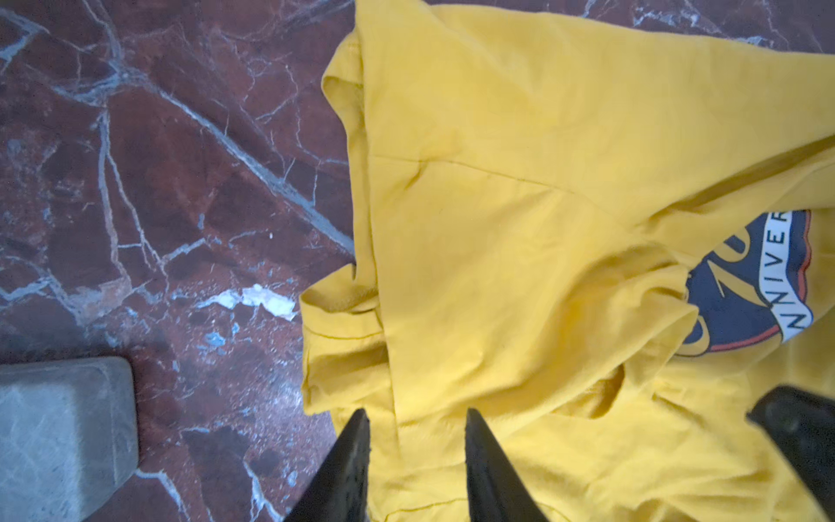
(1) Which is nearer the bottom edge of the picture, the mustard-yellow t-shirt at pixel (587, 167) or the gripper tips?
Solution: The gripper tips
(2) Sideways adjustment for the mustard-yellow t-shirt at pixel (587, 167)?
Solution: Right by 4.1 inches
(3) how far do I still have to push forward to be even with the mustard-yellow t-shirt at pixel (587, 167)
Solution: 4.5 inches
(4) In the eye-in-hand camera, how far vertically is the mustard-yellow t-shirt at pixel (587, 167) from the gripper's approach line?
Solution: Up by 2.2 inches
